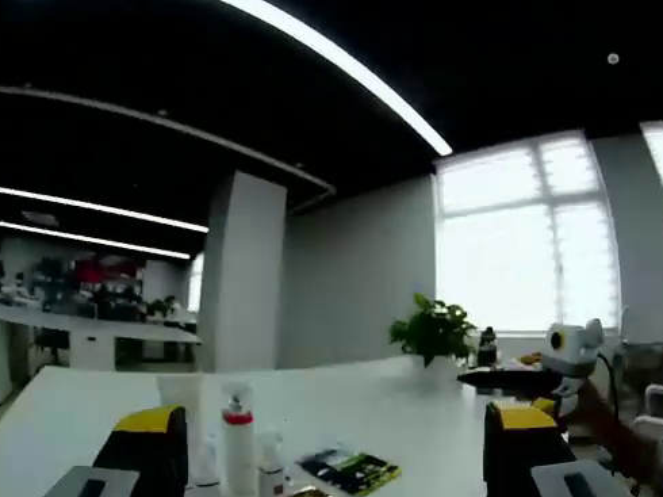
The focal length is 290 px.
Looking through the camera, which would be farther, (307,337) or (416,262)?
(307,337)

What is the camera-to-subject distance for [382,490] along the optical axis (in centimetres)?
30.8

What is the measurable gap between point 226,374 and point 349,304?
92.57 inches

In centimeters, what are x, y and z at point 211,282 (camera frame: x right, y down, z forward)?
(-126.9, 34.0, 284.6)

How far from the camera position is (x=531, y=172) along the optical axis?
211.6 centimetres

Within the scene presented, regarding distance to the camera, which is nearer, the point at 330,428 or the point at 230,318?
the point at 330,428

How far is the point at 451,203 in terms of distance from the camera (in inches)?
106.18

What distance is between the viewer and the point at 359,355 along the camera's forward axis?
3.010m

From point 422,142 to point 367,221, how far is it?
1134mm

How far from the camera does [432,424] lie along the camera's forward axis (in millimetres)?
580

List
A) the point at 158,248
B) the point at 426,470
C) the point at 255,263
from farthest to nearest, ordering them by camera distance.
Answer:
the point at 158,248
the point at 255,263
the point at 426,470

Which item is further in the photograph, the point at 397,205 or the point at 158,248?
the point at 158,248

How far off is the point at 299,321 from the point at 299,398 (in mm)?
3083

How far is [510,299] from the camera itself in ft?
6.857

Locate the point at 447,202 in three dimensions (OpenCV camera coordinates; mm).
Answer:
(1169, -485, 2734)

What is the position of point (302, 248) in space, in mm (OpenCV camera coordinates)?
(-415, -1, 4101)

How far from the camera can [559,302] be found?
69.25 inches

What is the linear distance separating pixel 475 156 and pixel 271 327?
2.843 metres

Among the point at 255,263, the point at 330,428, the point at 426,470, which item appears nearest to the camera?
the point at 426,470

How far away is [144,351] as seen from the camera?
11.248ft

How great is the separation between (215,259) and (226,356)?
1.028 meters

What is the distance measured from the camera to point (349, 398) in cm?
83.0

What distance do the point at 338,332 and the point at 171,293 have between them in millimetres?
3536
